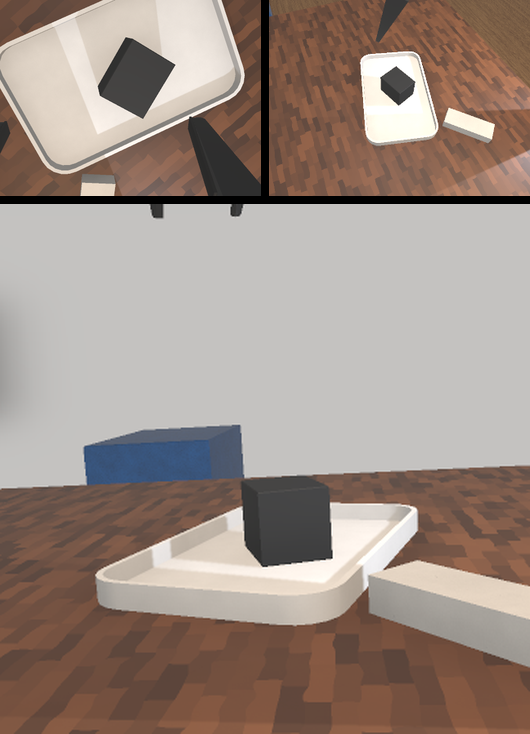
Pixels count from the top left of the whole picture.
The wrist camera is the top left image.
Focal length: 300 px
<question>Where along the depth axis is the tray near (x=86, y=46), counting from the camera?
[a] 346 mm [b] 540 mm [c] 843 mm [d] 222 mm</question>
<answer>[a] 346 mm</answer>
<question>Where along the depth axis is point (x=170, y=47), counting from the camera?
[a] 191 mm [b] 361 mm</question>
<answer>[b] 361 mm</answer>
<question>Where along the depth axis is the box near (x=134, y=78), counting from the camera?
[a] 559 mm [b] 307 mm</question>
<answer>[b] 307 mm</answer>
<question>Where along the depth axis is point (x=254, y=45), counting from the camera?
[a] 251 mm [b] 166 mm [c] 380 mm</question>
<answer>[c] 380 mm</answer>
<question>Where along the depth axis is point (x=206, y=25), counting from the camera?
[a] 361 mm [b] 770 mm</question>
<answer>[a] 361 mm</answer>
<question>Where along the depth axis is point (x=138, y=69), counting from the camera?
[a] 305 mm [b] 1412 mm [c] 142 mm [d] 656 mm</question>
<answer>[a] 305 mm</answer>
